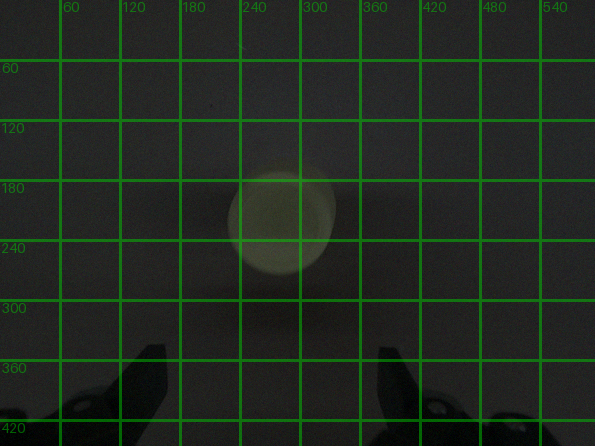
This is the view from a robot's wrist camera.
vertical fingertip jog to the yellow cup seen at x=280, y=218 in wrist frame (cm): 5.9 up
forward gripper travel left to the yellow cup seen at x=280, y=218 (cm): 3.3
